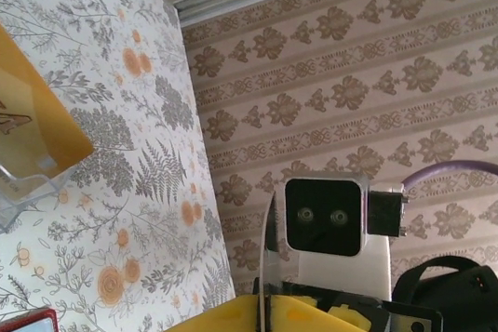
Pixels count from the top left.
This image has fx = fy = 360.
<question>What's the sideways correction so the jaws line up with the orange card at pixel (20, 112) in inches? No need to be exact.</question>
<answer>5 in to the left</answer>
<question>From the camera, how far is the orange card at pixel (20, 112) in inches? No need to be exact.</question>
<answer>around 7 in</answer>
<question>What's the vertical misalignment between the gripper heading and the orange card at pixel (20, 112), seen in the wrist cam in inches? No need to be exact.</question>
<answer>1 in up</answer>
